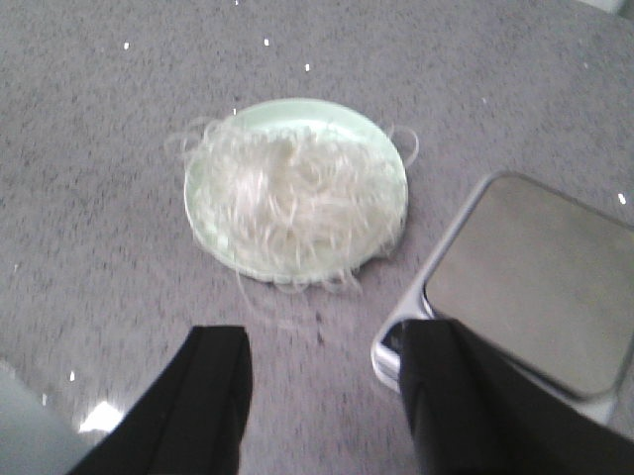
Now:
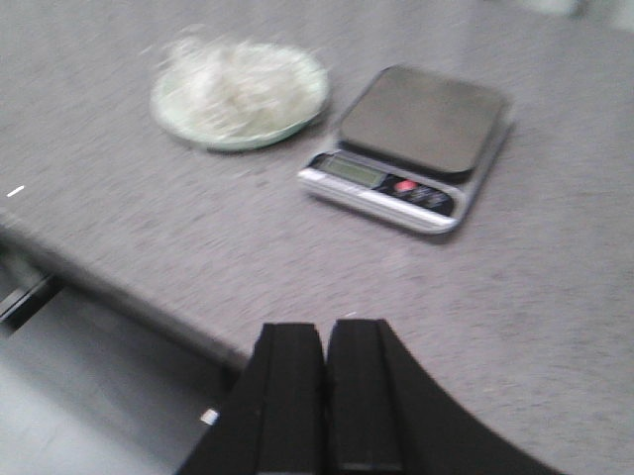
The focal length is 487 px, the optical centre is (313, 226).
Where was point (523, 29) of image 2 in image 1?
out of view
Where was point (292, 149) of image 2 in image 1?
[362, 282]
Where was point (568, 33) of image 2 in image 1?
out of view
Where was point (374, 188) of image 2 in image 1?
hidden
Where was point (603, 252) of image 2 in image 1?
out of view
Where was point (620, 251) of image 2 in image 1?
out of view
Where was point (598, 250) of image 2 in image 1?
out of view
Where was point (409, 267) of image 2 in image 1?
out of view
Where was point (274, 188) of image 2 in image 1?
[340, 355]
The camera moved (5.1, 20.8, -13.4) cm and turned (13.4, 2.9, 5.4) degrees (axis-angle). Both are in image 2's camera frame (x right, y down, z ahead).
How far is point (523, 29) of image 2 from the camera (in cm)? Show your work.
In image 1: out of view, so can't triangulate
Depth by eye: about 67.0 cm
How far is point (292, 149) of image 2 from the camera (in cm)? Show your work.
In image 1: (362, 282)
Lens distortion: small
Corrected for the turn = (362, 282) rotated by (-13.4, -2.9, -5.4) degrees = (350, 398)
Shift in y = 398 - 149 = 249 px
Pixels from centre = 398 - 226 = 172 px
Depth = (focal length * move down - pixels from centre * move ahead) / shift = (487 * 20.8 - 172 * (-13.4)) / 249 = (10129.6 - (-2304.8)) / 249 = 12434.4 / 249 = 49.9 cm
